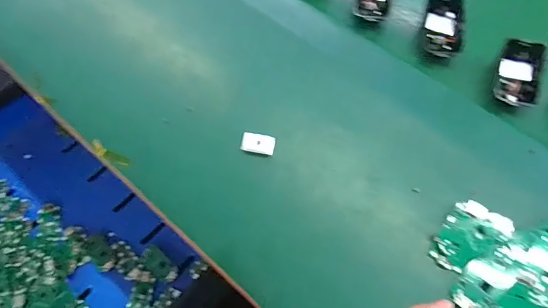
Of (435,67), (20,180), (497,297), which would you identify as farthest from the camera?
(20,180)

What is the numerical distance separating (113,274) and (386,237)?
41.0cm

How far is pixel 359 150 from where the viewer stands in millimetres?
387

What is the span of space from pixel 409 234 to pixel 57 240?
1.678 ft

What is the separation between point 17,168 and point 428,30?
65.9 centimetres

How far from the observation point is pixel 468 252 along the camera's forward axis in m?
0.335

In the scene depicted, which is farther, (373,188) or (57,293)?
(57,293)

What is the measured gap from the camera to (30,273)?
0.551m

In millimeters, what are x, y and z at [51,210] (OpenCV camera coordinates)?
(-352, 89, 604)

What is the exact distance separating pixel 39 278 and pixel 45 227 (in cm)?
8.3

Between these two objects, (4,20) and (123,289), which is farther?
(123,289)

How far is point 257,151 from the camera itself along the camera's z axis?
380 millimetres

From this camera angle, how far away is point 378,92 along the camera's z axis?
1.437ft

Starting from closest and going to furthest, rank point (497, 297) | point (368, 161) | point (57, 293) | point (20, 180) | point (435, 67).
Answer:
1. point (497, 297)
2. point (368, 161)
3. point (435, 67)
4. point (57, 293)
5. point (20, 180)

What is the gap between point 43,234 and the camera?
59.0cm

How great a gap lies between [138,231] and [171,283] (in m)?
0.099

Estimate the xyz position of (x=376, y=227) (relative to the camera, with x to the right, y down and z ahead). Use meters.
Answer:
(0.095, 0.068, 0.354)

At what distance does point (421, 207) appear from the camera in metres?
0.355

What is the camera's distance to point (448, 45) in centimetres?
43.2

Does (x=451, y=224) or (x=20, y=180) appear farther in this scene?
(x=20, y=180)

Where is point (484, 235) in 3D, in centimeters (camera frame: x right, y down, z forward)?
(18.5, 7.2, 33.5)

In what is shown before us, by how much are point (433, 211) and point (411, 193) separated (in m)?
0.025

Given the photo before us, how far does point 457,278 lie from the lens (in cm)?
32.8
